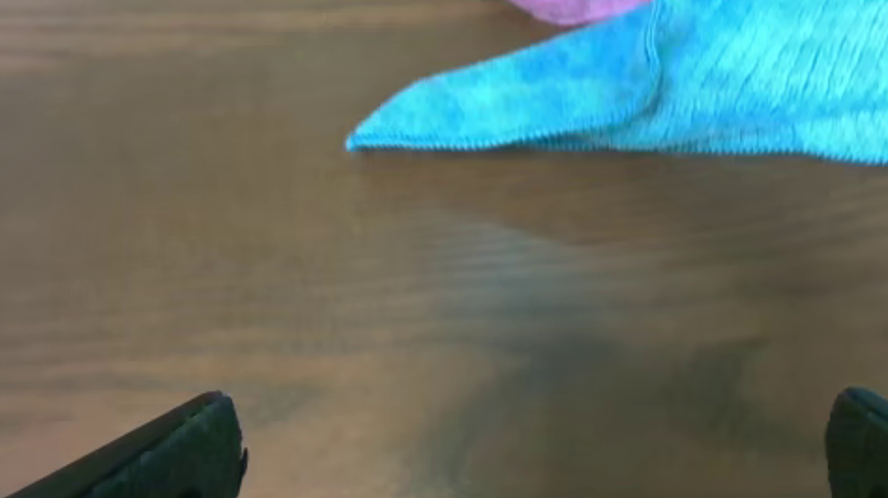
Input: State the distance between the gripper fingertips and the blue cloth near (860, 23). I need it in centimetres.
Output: 25.5 centimetres
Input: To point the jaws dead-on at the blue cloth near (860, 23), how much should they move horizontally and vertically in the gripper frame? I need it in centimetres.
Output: right: 14.6 centimetres / up: 3.8 centimetres
